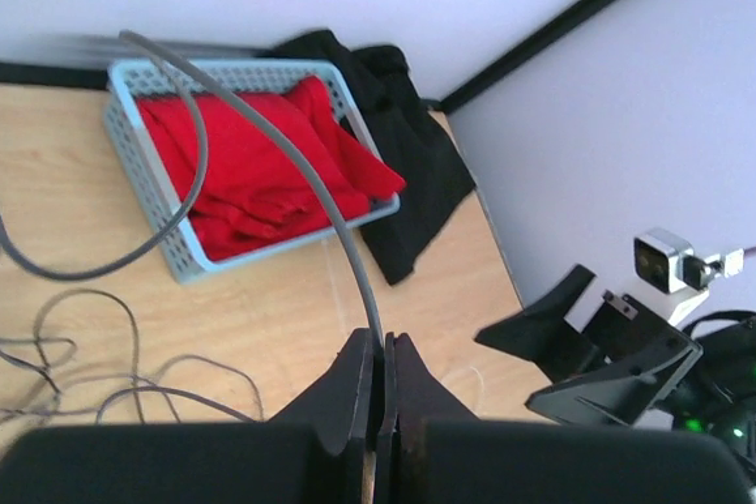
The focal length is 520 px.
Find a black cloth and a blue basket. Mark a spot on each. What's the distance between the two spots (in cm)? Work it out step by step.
Black cloth: pixel (411, 141), depth ≈ 75.4 cm
Blue basket: pixel (133, 78), depth ≈ 48.0 cm
Gap in the image plane ≈ 28.1 cm
Depth gap = 75.4 - 48.0 = 27.4 cm
Total distance = √(gap in the image plane² + depth gap²) = √(28.1² + 27.4²) = 39.2 cm
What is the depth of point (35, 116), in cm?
47.5
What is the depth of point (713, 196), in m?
0.757
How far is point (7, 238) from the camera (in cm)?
43.0
